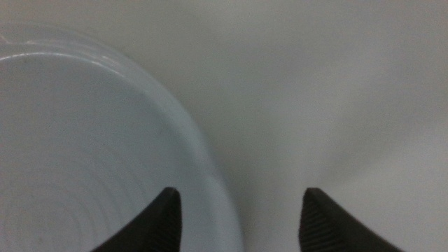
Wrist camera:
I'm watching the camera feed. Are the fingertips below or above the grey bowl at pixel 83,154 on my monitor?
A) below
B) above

A

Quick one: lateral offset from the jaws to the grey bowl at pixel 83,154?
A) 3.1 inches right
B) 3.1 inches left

B

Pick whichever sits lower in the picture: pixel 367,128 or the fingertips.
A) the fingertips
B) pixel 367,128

A

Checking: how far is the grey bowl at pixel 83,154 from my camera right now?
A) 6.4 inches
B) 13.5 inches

A

